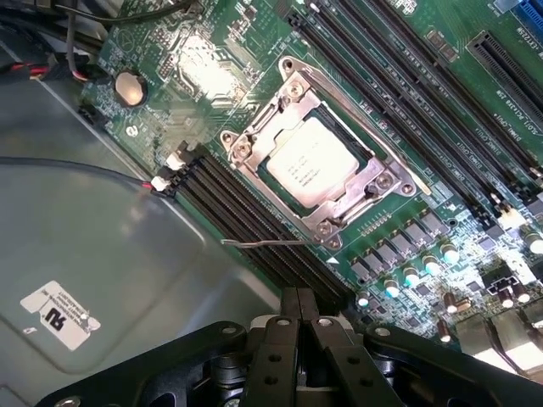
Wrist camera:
Checking the thin metal socket lever located at column 262, row 242 against the green motherboard located at column 441, row 110, the one with less depth is the green motherboard.
Pixel column 144, row 295 sits deeper in the scene than pixel column 86, row 358, by 0.04 m.
Between the cpu located at column 312, row 161 and pixel column 18, row 376, the one that lies farther from the camera is the cpu located at column 312, row 161.
